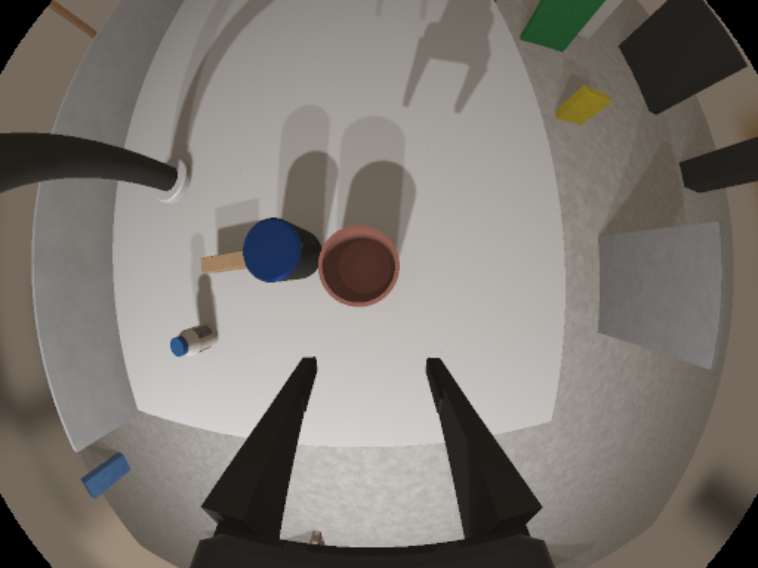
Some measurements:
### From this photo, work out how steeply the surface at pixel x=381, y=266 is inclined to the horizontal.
0°

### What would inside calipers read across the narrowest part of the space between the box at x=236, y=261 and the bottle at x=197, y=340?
91 millimeters

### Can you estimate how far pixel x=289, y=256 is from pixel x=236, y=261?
125 millimeters

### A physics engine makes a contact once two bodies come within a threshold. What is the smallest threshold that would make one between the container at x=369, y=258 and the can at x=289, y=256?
19 millimeters

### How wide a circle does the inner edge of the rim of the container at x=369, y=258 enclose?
80 millimeters

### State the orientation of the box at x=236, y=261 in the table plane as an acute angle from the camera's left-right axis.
6°

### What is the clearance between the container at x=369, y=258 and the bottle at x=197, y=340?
235 millimeters

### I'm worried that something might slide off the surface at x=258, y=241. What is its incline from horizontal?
0°

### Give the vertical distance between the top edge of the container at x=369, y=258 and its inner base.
94 millimeters

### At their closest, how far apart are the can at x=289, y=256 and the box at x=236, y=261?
31 millimeters

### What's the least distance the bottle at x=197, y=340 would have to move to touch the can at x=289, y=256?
165 millimeters

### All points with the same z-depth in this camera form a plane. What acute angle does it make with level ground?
3°

